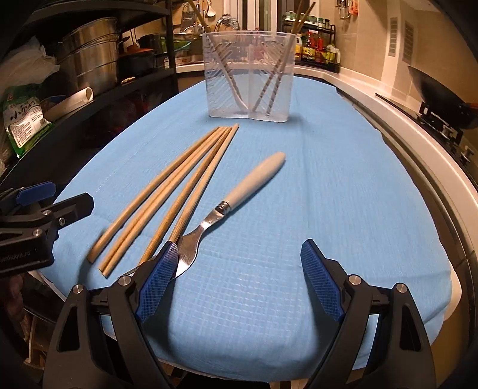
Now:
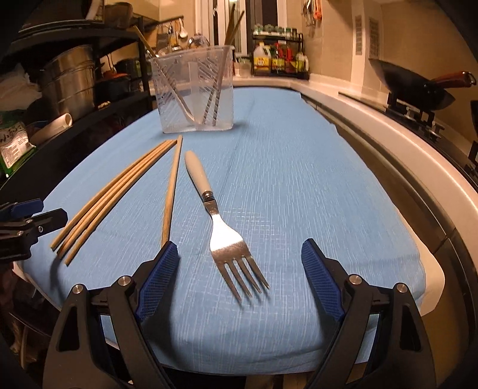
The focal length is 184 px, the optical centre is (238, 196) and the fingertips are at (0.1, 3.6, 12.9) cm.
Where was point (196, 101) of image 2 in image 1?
[251, 85]
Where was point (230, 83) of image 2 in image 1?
[290, 71]
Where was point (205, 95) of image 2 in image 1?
[261, 79]
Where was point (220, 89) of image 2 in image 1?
[281, 76]
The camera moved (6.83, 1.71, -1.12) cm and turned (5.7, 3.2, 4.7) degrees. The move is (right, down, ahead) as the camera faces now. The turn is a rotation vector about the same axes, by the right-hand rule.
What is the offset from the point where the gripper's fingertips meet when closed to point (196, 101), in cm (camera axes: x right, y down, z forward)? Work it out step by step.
Same point in image 1: (251, 85)
Lens distortion: too large to triangulate
Depth ≈ 28.6 cm
Right of the camera ≈ -7.5 cm
Down from the camera ≈ -16.6 cm
Offset = (right, down, depth) - fingertips = (-7.5, -16.6, 28.6) - (0.1, 3.6, 12.9) = (-7.6, -20.2, 15.7) cm
If I closed now, would that point be between the fingertips? no
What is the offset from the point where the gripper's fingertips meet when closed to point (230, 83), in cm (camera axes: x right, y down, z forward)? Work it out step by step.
Same point in image 1: (290, 71)
Lens distortion: too large to triangulate
Depth ≈ 26.8 cm
Right of the camera ≈ -1.5 cm
Down from the camera ≈ -18.9 cm
Offset = (right, down, depth) - fingertips = (-1.5, -18.9, 26.8) - (0.1, 3.6, 12.9) = (-1.6, -22.5, 13.9) cm
If I closed now, would that point be between the fingertips? no
